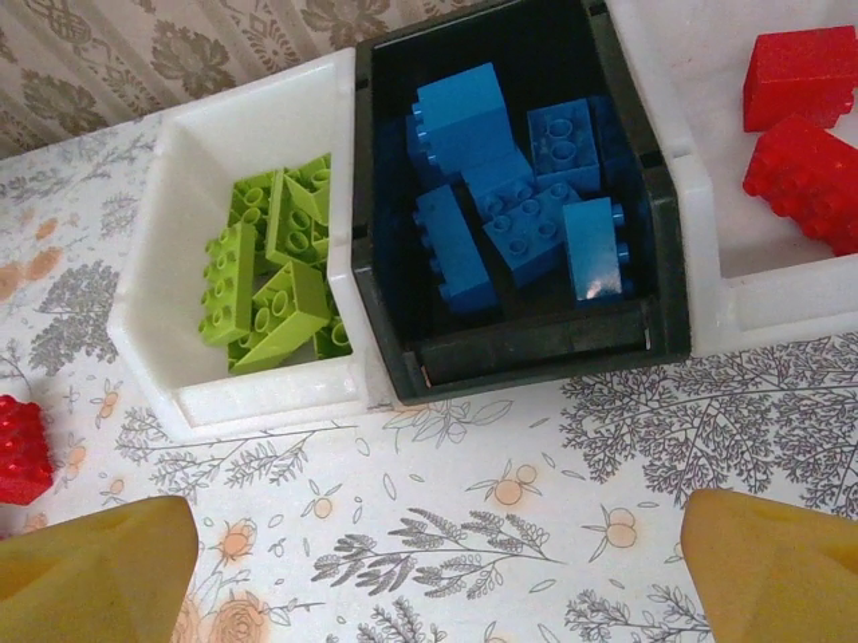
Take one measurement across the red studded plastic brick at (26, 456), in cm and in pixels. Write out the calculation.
Actual size ≈ 6.1 cm
Opposite edges: (26, 403), (26, 504)
Size in the image = 504 - 403 = 101 px
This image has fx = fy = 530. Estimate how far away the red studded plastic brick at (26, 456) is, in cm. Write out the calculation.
Distance from the camera = focal length · actual size / size in the image = 530 · 6.1 / 101 = 32.0 cm
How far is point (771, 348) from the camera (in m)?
0.219
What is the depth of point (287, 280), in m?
0.266
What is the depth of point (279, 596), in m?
0.238
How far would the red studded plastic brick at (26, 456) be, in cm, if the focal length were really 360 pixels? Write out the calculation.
Distance from the camera = focal length · actual size / size in the image = 360 · 6.1 / 101 = 21.7 cm
